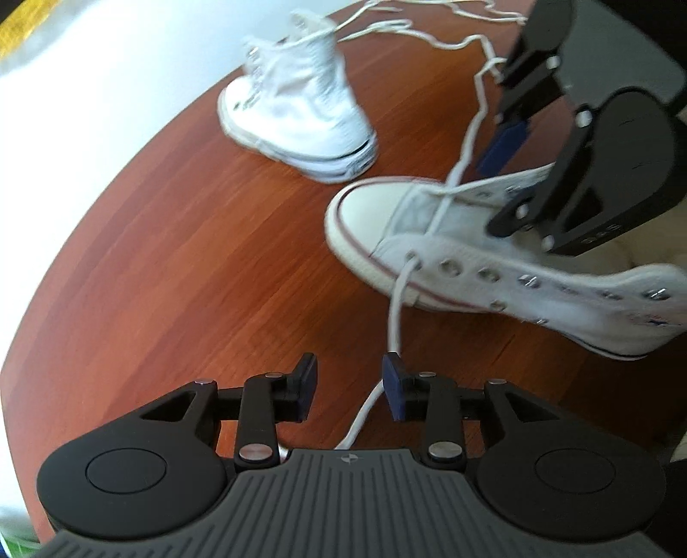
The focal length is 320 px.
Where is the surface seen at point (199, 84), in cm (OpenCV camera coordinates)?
(-26.5, -33.6, 43.2)

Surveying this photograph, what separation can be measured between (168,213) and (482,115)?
352 mm

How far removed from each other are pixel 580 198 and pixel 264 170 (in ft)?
0.915

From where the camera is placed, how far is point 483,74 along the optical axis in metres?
0.301

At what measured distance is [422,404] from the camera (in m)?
0.094

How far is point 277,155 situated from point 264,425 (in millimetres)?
266

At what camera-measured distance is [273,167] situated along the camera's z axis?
0.298 metres

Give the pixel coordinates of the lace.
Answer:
(397, 296)

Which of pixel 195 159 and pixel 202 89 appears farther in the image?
pixel 202 89

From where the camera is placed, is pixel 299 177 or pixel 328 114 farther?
pixel 299 177

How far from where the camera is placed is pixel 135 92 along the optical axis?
0.360 meters

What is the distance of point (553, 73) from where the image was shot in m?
0.102

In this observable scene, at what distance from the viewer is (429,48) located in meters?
0.346

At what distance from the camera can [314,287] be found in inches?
9.15

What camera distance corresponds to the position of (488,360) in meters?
0.184

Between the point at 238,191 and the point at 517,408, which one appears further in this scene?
the point at 238,191

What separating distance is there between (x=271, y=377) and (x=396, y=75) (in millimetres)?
366

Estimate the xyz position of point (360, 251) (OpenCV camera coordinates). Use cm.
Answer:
(0.5, -1.7, 19.3)
